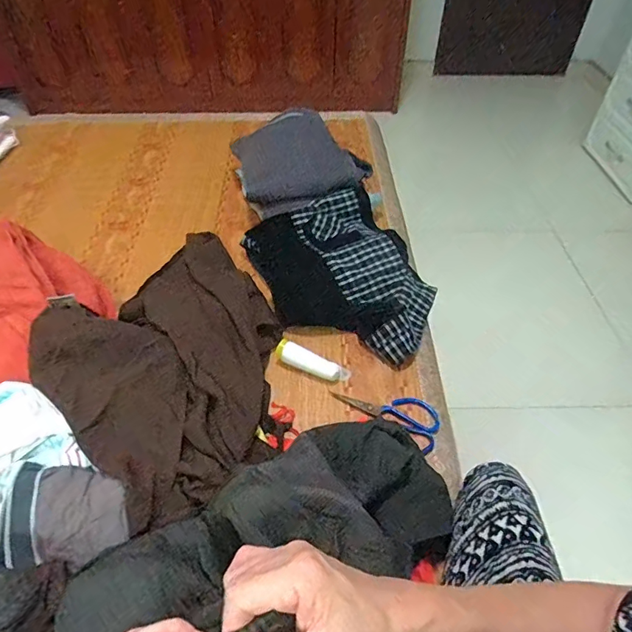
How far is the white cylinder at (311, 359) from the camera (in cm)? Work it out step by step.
Edges: (276, 347), (345, 381)
True span ≈ 14.2 cm
Span in pixels = √((345 - 276)² + (381 - 347)²) = 77 px
Focal length ≈ 460 px
Depth = focal length × true span / span in pixels = 460 × 14.2 / 77 = 84.8 cm
